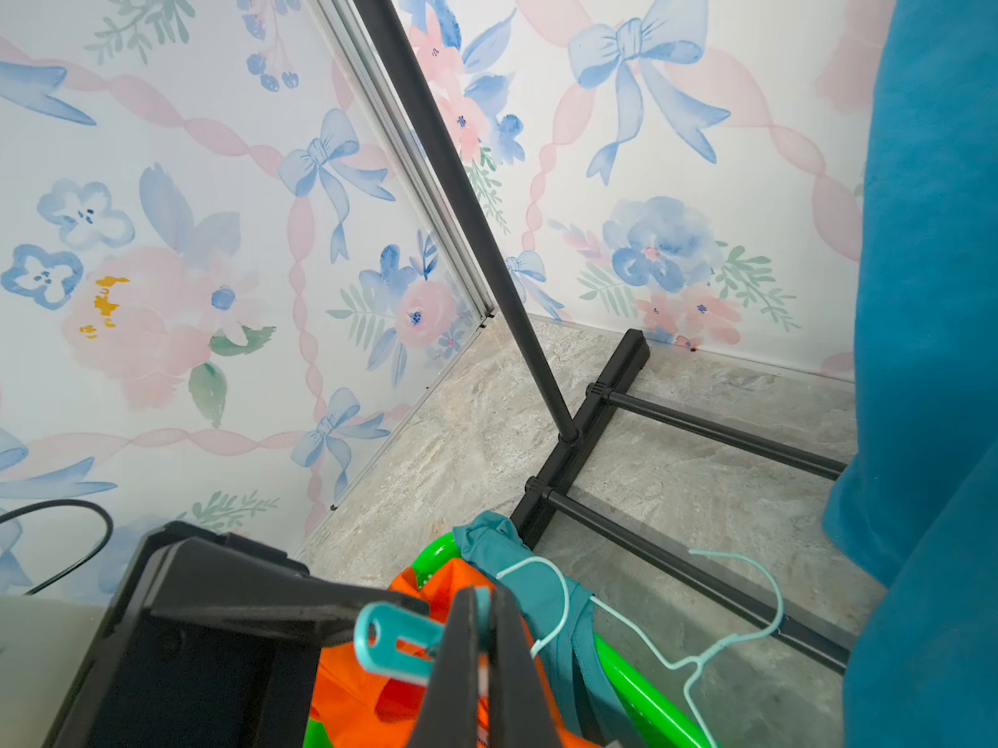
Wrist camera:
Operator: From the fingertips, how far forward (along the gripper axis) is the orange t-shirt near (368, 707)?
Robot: around 122 millimeters
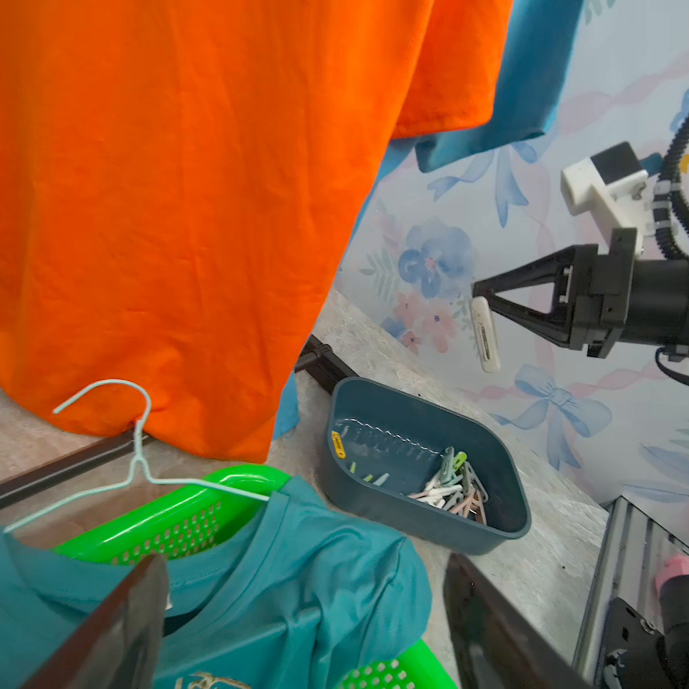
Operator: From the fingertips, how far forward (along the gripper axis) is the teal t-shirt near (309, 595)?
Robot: around 101 millimeters
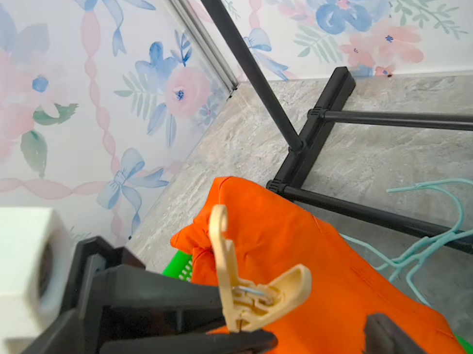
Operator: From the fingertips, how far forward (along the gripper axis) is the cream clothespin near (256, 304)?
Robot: around 32 millimeters
